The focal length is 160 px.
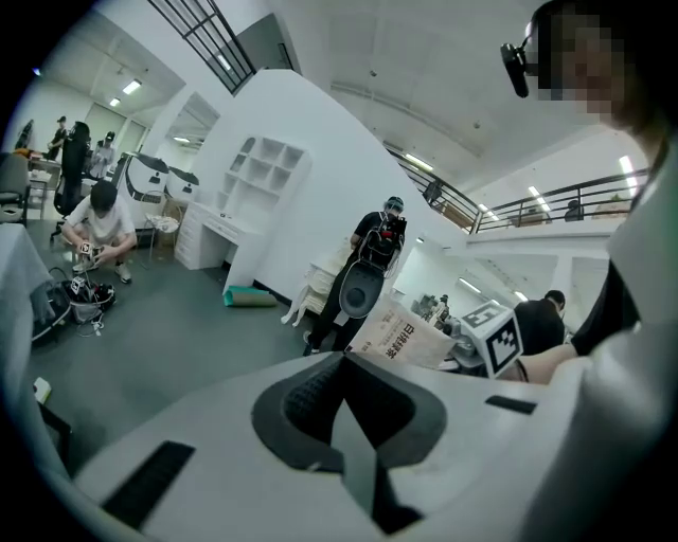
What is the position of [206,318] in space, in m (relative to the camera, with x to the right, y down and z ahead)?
(-1.137, 0.389, 1.085)

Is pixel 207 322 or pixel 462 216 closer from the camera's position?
pixel 207 322

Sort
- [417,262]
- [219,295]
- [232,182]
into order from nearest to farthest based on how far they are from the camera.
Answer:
[219,295] < [232,182] < [417,262]

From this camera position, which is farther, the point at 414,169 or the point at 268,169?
the point at 414,169

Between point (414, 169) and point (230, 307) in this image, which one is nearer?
point (230, 307)

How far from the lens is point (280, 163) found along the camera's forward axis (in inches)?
65.18

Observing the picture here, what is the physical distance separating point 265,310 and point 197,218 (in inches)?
52.51

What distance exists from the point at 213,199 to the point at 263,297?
156.2cm

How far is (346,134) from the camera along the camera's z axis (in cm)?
173.6

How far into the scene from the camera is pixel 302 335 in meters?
1.63

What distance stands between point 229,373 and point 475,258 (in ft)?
15.59

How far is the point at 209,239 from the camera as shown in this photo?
160.0cm

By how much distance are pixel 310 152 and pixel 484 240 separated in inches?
144.13

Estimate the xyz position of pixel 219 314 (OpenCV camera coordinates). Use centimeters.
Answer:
(-109.8, 39.0, 122.2)

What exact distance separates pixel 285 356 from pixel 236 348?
1.327 ft

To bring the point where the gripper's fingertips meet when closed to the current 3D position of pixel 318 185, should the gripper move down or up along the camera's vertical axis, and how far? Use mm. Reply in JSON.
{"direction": "up", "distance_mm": 1145}

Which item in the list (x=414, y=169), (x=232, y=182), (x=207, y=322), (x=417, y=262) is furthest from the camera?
(x=417, y=262)

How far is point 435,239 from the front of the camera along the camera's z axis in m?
3.79

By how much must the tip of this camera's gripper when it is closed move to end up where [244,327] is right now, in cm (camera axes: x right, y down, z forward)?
(-87.8, 44.8, 115.9)

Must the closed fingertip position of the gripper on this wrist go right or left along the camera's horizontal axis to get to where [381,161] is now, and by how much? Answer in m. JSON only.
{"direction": "right", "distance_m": 0.528}

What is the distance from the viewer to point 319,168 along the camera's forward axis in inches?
71.44

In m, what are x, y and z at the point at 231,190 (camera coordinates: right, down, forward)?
(-1.468, -1.111, 1.759)

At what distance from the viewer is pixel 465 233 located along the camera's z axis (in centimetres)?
329.3

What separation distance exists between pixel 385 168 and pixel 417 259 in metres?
3.28

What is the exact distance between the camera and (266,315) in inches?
63.57

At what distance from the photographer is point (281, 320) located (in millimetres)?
1633

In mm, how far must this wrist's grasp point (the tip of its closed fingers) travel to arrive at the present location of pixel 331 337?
1922
